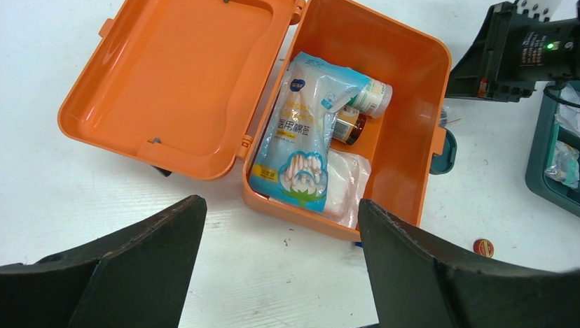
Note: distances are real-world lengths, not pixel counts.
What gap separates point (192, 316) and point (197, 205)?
0.236m

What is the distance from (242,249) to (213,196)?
6.9 centimetres

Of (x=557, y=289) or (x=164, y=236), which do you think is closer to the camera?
(x=557, y=289)

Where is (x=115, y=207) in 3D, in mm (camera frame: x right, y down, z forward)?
(-190, 47, 327)

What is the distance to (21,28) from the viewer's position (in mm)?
351

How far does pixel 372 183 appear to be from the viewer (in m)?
0.377

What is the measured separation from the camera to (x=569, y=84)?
19.09 inches

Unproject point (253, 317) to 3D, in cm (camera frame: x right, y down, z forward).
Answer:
(-3.9, 16.8, 32.8)

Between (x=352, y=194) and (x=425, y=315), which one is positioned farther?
(x=352, y=194)

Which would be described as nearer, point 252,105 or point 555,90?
point 252,105

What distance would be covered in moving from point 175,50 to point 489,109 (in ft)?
1.469

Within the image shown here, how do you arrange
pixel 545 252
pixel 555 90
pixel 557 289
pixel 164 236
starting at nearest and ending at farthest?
pixel 557 289 < pixel 164 236 < pixel 545 252 < pixel 555 90

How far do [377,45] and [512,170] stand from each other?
29.0cm

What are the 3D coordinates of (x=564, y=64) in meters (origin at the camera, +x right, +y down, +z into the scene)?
(0.257, -0.093, 0.281)

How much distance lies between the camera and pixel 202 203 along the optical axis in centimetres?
14.7

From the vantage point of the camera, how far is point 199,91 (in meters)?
0.283

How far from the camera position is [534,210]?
1.421ft

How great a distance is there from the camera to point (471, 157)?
0.433 m

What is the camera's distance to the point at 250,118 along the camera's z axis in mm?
251

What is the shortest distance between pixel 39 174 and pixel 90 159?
51mm

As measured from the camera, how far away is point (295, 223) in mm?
350

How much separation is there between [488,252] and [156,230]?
1.434ft

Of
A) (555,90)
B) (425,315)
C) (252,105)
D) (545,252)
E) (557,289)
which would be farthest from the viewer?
(555,90)
